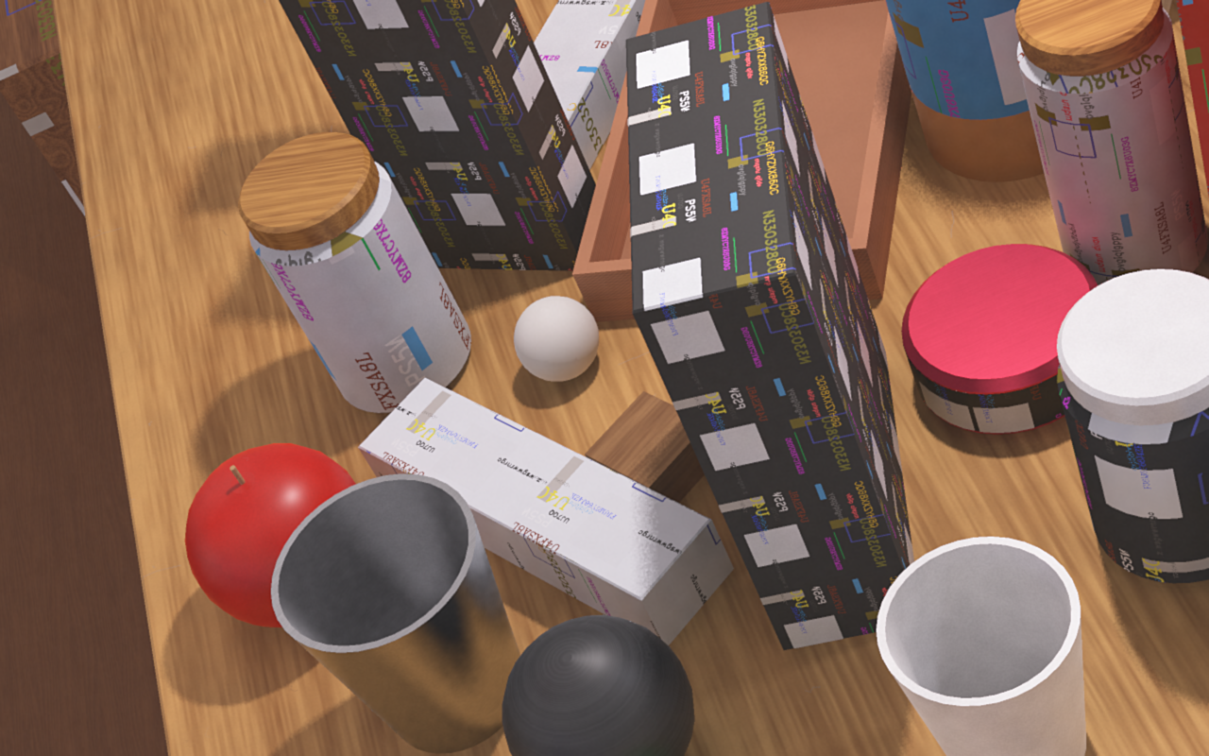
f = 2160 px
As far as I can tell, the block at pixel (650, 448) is 37.0 in from the camera.
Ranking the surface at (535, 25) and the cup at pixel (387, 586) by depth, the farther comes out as the surface at (535, 25).
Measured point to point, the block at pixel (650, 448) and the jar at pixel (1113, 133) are 9.3 in apart.
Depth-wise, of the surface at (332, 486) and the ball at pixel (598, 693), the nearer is the ball at pixel (598, 693).
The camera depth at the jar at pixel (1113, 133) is 34.0 in.
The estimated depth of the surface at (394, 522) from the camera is 35.0 in.
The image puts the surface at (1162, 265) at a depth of 36.2 in.
